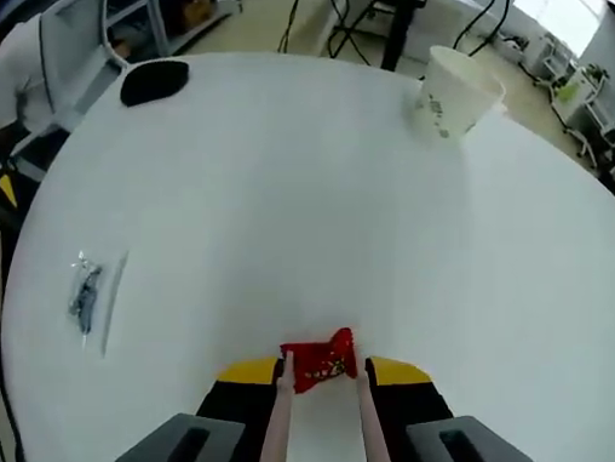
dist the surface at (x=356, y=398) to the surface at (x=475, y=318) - 103 millimetres
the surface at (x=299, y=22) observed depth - 1900 millimetres
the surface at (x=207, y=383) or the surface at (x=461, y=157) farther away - the surface at (x=461, y=157)
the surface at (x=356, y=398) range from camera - 130 millimetres
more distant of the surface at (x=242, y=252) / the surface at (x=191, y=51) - the surface at (x=191, y=51)
